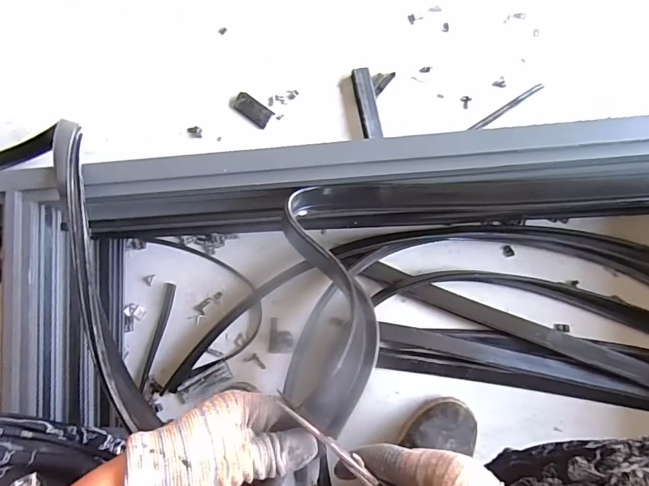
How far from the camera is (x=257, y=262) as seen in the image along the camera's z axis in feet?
2.288

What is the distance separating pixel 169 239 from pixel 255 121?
0.239m

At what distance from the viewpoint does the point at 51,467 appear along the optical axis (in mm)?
310

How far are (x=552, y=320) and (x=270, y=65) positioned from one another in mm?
595

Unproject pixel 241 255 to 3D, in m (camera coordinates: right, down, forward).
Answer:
(-0.136, 0.021, 0.694)

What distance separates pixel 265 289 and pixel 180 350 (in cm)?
16.8

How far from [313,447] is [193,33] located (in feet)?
2.368

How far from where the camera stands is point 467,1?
2.454ft

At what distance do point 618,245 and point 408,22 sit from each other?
470mm

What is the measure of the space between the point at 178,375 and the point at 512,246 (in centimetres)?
54.5

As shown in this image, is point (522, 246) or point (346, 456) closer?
point (346, 456)

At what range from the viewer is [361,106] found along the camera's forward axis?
70.4cm

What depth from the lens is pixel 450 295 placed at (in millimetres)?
658

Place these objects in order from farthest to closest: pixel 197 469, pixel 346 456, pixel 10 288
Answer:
pixel 10 288, pixel 346 456, pixel 197 469

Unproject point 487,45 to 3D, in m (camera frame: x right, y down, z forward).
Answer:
(0.254, -0.309, 0.735)

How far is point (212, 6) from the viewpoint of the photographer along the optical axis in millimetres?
766

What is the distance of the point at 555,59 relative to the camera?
724 mm

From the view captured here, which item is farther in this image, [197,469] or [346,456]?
[346,456]

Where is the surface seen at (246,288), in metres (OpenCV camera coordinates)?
(-0.125, 0.073, 0.676)

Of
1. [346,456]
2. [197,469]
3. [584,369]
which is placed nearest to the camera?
[197,469]

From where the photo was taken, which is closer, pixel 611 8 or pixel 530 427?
pixel 530 427

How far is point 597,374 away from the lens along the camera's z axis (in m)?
0.621

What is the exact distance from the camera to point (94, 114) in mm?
811
